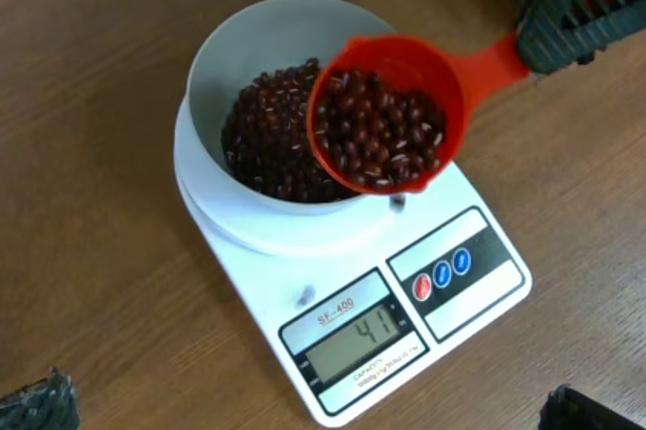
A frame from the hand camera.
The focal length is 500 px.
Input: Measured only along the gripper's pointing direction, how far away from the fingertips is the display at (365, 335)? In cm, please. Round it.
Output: around 15cm
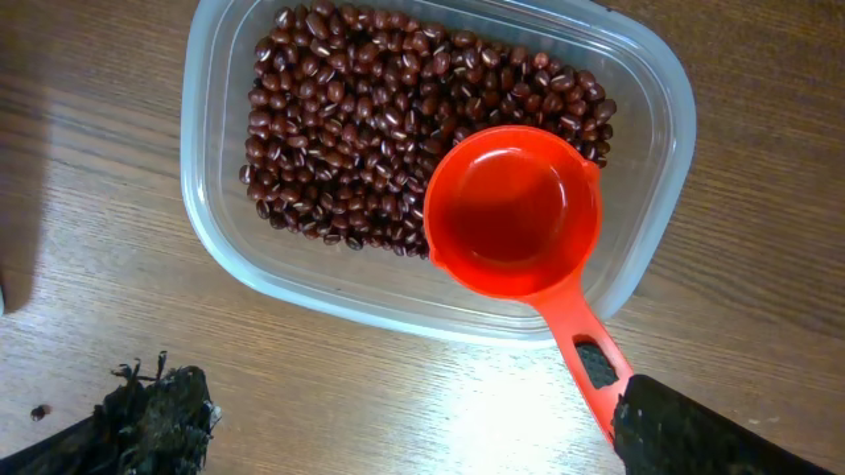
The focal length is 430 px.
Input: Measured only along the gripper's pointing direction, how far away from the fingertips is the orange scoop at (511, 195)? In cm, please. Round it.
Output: around 8cm
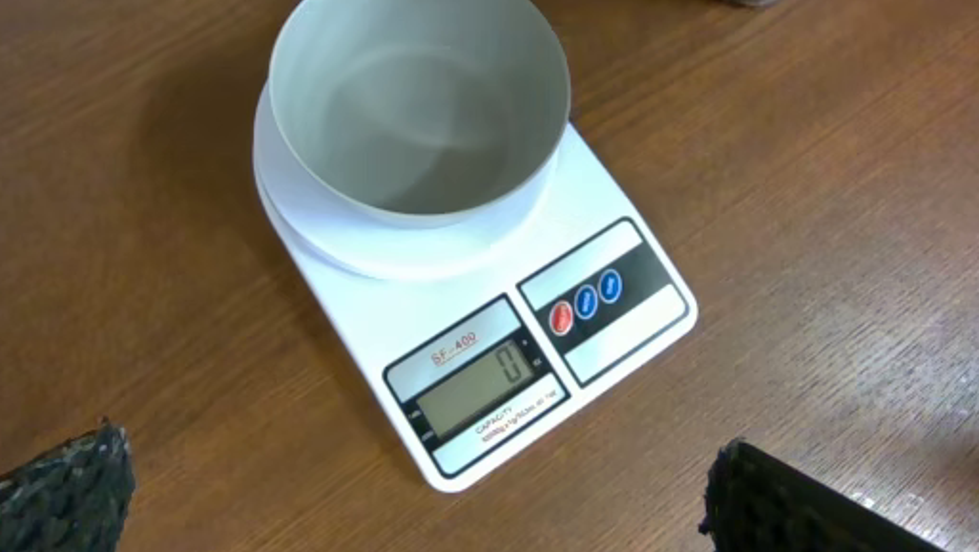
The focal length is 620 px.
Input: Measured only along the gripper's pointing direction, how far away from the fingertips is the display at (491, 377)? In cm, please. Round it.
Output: around 15cm
